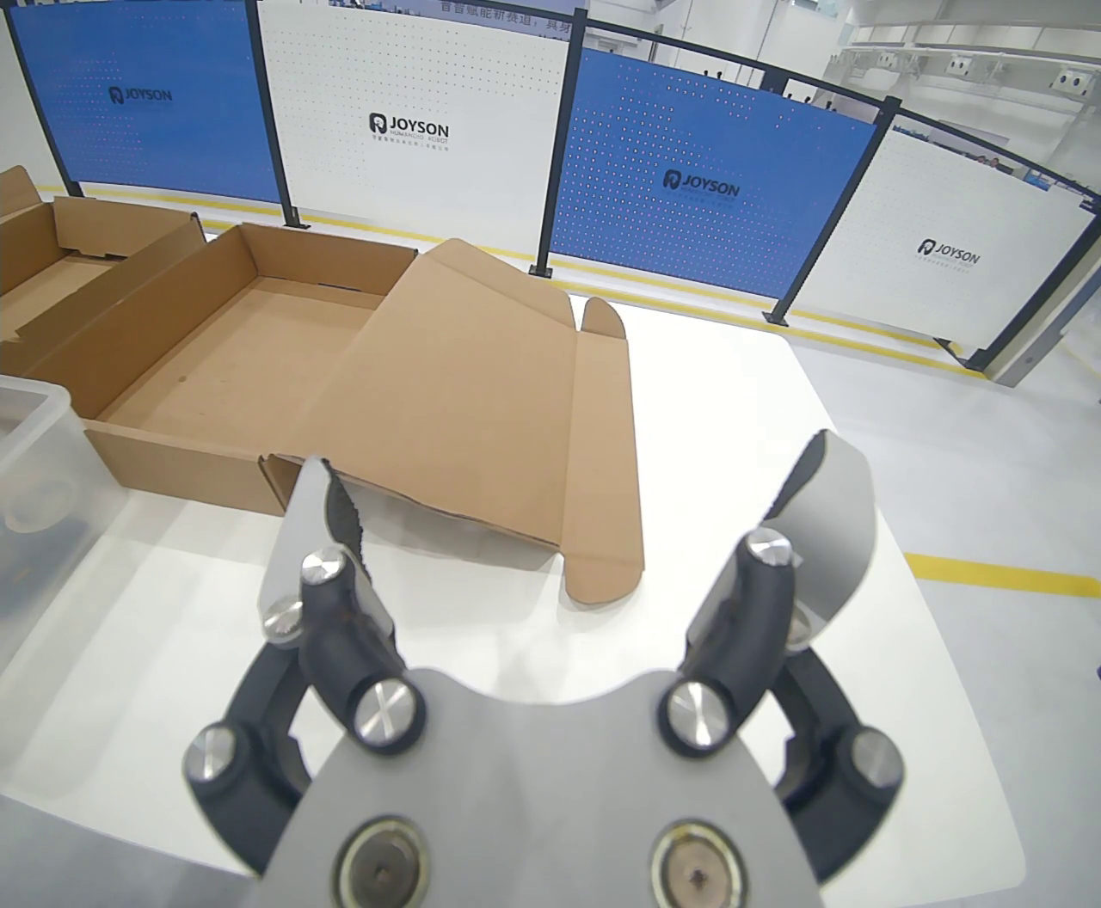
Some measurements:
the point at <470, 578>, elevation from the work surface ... 0.0 centimeters
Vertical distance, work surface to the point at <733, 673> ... 21.5 centimeters
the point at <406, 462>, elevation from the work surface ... 5.1 centimeters
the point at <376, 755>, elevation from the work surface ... 21.0 centimeters
